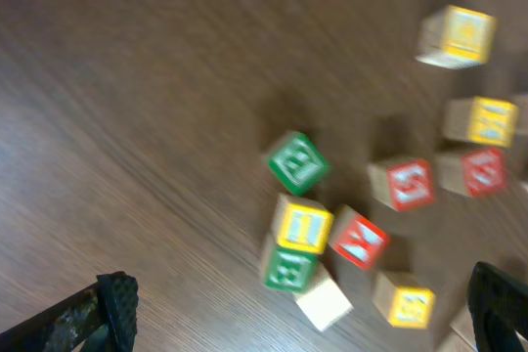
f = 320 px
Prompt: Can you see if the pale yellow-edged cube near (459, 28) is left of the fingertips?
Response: Nope

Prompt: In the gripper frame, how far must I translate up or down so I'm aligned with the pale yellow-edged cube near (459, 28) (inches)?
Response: Up: 3 inches

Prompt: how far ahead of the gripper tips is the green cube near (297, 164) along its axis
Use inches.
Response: 5 inches

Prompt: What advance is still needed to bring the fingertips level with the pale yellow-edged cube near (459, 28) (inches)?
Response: 6 inches

